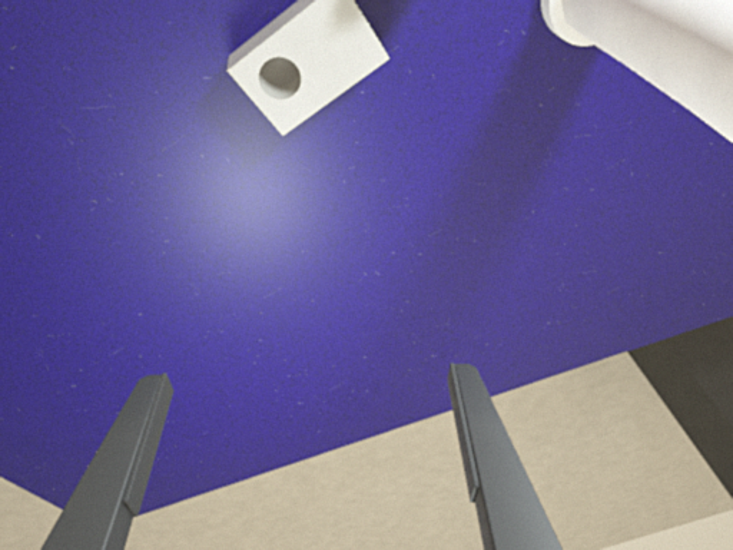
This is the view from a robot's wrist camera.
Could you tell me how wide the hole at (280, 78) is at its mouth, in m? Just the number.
0.035
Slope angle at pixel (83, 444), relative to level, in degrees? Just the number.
0
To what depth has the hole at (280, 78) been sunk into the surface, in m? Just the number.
0.030
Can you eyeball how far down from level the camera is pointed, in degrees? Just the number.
48
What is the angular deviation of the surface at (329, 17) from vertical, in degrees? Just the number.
90
